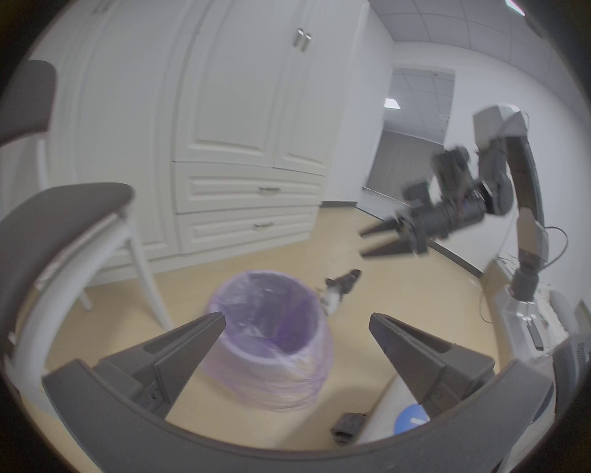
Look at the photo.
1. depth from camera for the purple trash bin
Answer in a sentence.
Measured from the camera, the purple trash bin is 23.7 cm away.
